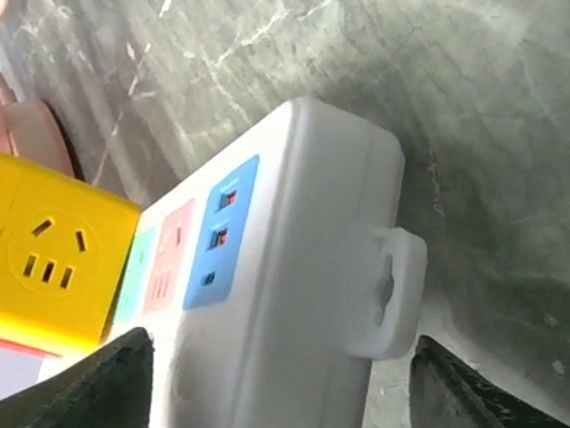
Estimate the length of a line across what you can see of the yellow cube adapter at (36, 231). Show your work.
Physical span ≈ 5.9 cm
Opposite edges: (3, 339), (55, 171)
Span in the image = sqrt((55 - 3)^2 + (339 - 171)^2) = 176 px
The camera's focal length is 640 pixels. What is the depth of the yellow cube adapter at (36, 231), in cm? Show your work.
Depth = focal length * physical span / span in the image = 640 * 5.9 / 176 = 21.5 cm
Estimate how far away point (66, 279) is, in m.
0.216
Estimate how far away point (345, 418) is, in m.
0.124
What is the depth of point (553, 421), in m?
0.094
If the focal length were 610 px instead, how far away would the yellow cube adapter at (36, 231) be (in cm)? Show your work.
Depth = focal length * physical span / span in the image = 610 * 5.9 / 176 = 20.4 cm
